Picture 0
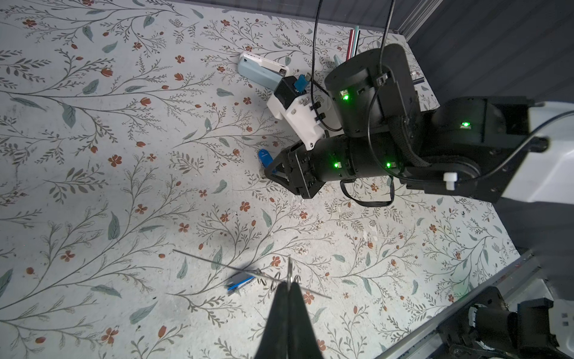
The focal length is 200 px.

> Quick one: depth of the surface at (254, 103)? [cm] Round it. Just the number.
41
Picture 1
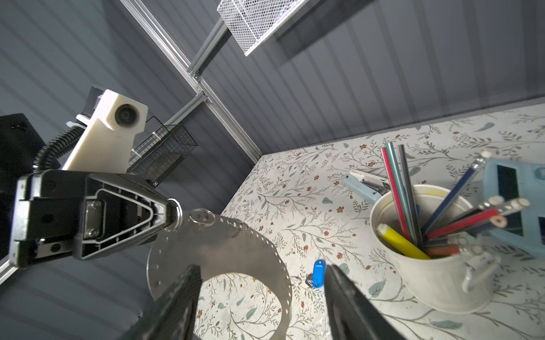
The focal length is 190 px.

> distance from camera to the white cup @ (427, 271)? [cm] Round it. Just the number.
19
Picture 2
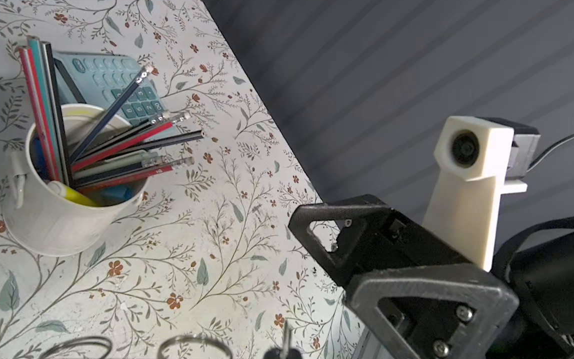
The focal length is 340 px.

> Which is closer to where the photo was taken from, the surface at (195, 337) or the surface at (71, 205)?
surface at (71, 205)
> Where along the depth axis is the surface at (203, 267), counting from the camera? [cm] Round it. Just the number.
44
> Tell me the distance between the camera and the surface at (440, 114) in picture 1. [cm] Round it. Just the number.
44
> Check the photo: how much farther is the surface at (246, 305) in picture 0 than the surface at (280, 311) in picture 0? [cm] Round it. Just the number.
22
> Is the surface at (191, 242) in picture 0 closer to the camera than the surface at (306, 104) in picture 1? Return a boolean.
true
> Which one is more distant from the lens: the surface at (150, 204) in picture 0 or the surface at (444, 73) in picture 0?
surface at (444, 73) in picture 0
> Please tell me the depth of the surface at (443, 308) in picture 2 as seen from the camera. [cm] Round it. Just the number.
18
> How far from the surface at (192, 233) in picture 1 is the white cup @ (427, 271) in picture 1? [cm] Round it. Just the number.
23
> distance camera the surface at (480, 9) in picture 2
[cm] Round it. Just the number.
51
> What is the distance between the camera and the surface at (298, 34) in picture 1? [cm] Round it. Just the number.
49
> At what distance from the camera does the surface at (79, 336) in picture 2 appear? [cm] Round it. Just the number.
31
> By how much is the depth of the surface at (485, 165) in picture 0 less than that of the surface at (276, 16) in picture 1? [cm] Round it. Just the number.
20
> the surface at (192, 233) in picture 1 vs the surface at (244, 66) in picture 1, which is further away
surface at (244, 66) in picture 1
